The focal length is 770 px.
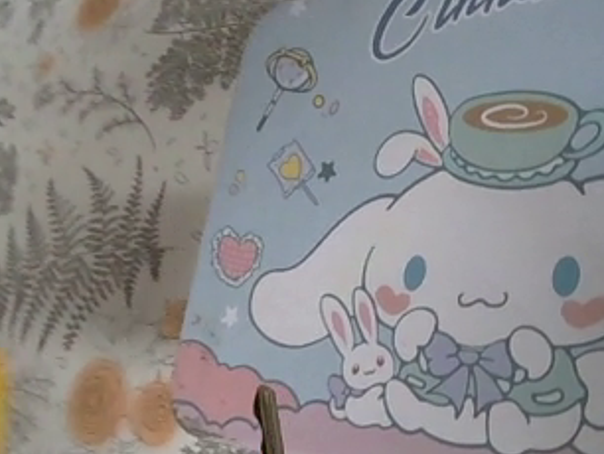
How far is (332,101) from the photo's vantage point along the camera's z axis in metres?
0.208

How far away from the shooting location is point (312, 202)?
0.660 feet

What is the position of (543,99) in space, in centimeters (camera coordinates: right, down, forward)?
(5.2, -2.7, 17.0)

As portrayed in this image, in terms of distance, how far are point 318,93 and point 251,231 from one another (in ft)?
0.136

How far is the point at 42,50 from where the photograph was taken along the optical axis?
1.571 ft

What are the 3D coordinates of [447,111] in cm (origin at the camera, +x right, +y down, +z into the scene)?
(3.4, -2.7, 18.4)

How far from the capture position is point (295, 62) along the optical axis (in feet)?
0.728

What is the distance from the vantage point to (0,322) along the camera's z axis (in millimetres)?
410

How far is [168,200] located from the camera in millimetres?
357

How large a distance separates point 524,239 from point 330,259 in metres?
0.049

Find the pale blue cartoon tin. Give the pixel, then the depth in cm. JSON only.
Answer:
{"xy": [543, 222], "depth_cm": 16.0}

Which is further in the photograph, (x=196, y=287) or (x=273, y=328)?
(x=196, y=287)

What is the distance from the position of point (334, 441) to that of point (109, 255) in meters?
0.226

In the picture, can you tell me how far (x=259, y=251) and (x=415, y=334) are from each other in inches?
2.15

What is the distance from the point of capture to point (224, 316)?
0.207 metres

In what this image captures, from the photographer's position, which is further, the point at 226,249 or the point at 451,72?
the point at 226,249

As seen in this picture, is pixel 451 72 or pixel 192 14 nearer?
pixel 451 72

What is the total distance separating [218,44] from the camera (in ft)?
1.227
